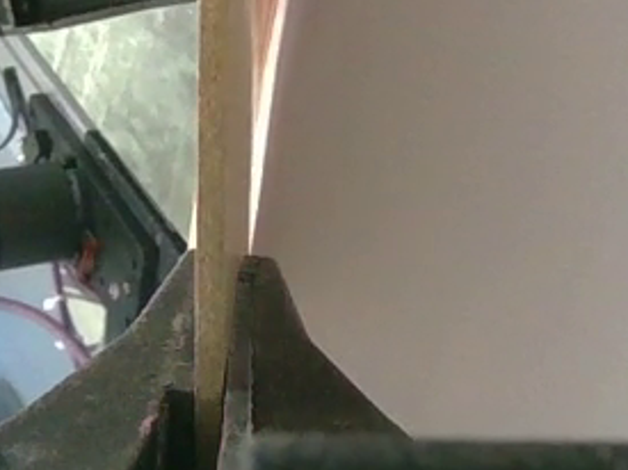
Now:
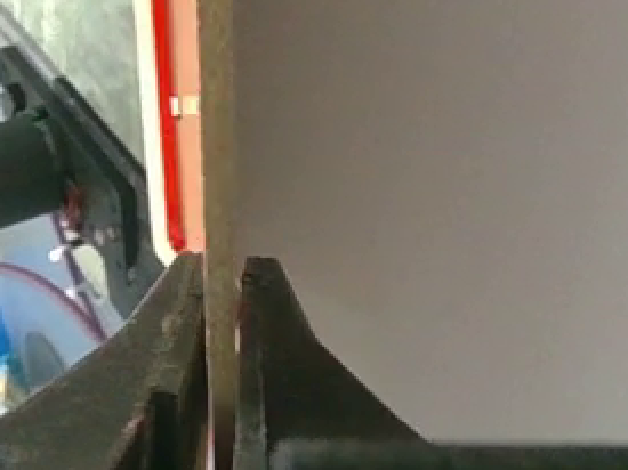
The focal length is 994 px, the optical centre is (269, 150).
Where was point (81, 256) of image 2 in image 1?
[77, 309]
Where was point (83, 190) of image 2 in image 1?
[101, 243]
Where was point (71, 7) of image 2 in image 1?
[123, 66]
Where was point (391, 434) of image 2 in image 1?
on the gripper
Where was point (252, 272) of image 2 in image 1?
on the gripper
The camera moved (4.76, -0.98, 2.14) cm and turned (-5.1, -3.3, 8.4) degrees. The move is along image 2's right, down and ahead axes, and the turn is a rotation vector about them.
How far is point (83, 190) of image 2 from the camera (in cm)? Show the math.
Same point in image 1: (101, 243)
Lens distortion: small
Without the rotation = (101, 243) rotated by (5.1, 3.3, -8.4) degrees = (169, 173)
Shift in x = 169 − 83 = 86 px
Pixels from centre = 169 − 269 = -100 px
Depth = (focal length × move right − pixels from centre × move ahead) / shift = (994 × 4.76 − (-100) × 2.14) / 86 = (4731.44 − (-214)) / 86 = 4945.44 / 86 = 57.5 cm
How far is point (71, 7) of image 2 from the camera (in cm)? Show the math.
Same point in image 1: (123, 66)
Lens distortion: small
Without the rotation = (123, 66) rotated by (5.1, 3.3, -8.4) degrees = (162, -5)
Shift in x = 162 − 71 = 91 px
Pixels from centre = 162 − 269 = -107 px
Depth = (focal length × move right − pixels from centre × move ahead) / shift = (994 × 4.76 − (-107) × 2.14) / 91 = (4731.44 − (-228.98)) / 91 = 4960.42 / 91 = 54.5 cm
